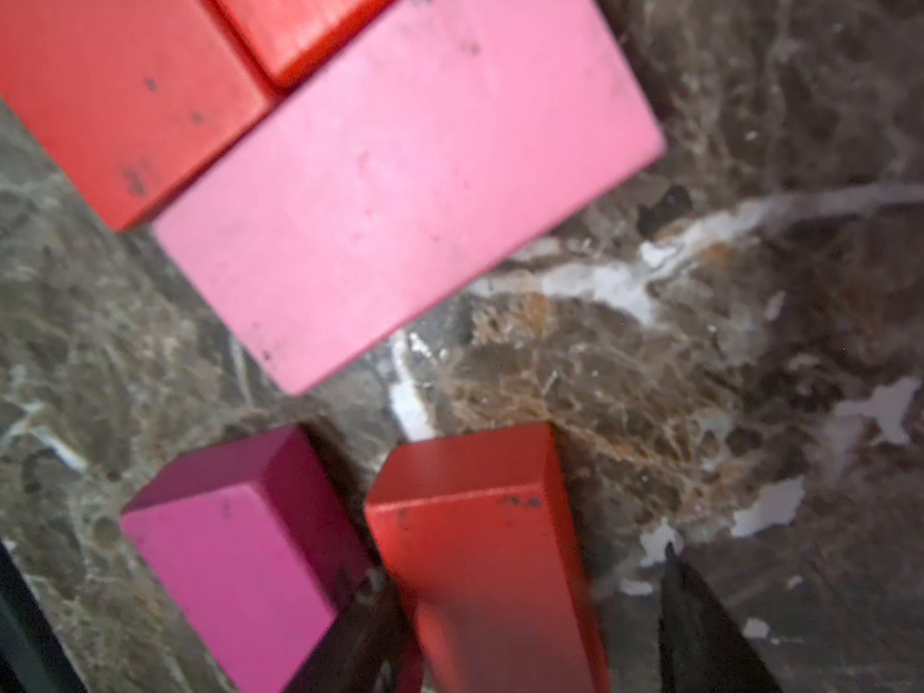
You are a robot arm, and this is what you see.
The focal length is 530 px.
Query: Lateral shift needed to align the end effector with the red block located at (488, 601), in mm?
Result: left by 7mm
